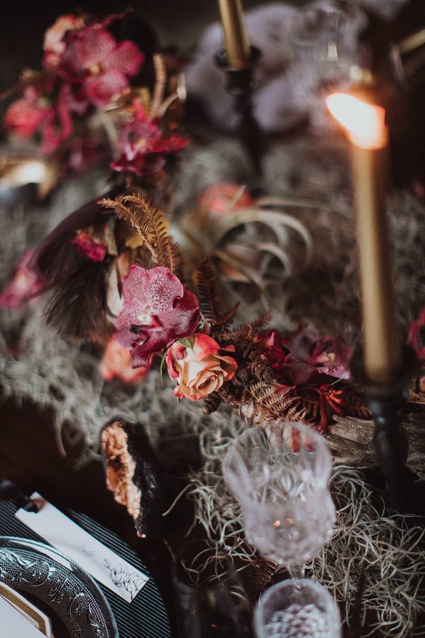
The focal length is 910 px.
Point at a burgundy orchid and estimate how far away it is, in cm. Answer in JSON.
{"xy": [153, 312], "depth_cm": 70.6}
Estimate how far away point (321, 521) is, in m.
0.658
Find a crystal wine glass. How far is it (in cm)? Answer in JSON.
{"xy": [283, 490], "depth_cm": 69.9}
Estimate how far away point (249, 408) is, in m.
0.716
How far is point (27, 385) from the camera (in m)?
0.923
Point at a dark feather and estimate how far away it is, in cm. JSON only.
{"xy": [61, 243], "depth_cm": 79.5}
